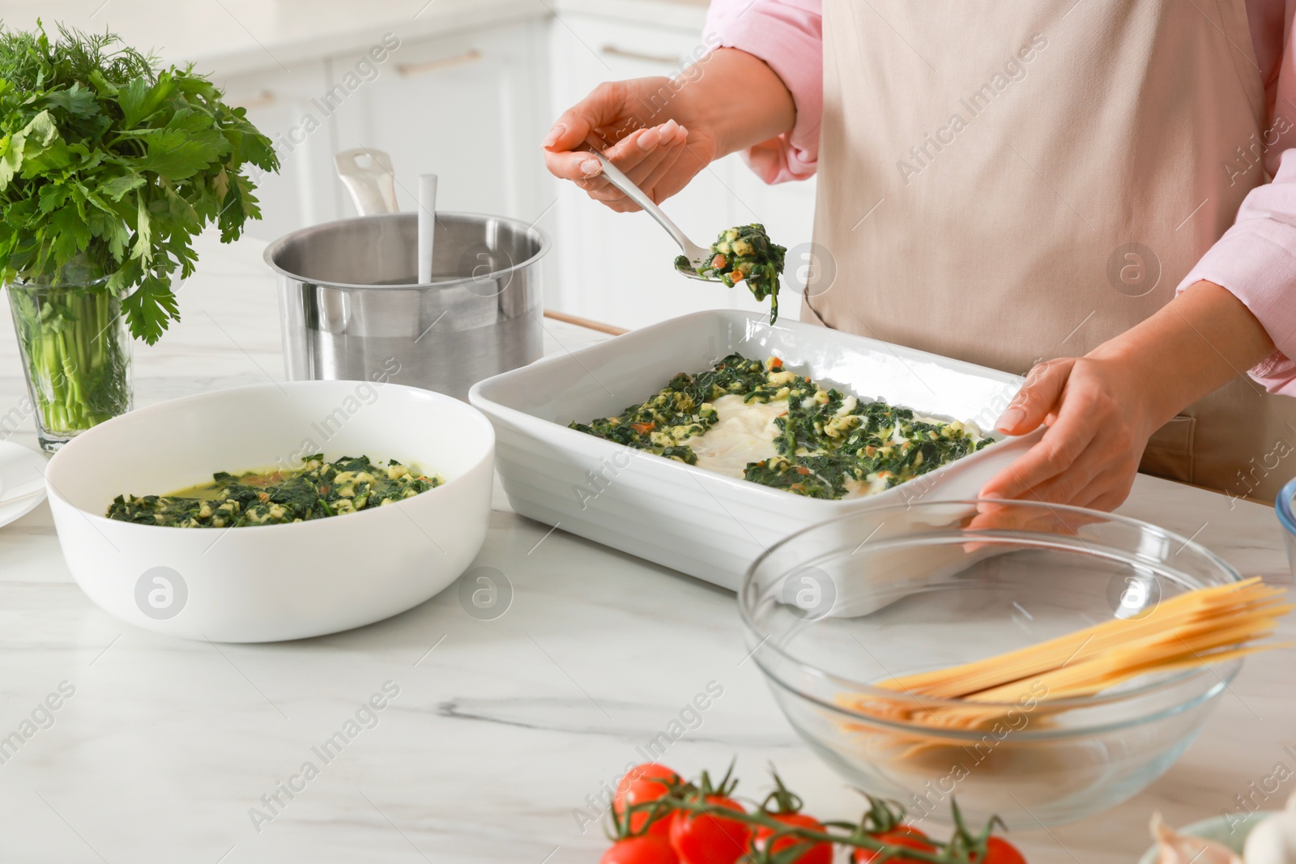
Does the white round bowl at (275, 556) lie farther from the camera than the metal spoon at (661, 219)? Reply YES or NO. NO
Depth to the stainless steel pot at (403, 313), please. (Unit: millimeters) About 1161 mm
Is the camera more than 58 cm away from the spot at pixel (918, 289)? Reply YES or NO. YES
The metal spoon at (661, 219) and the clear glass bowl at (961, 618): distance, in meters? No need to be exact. About 0.42 m
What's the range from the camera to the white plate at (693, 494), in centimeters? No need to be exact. About 99 cm
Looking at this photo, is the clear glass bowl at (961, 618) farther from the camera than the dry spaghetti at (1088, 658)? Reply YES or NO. YES
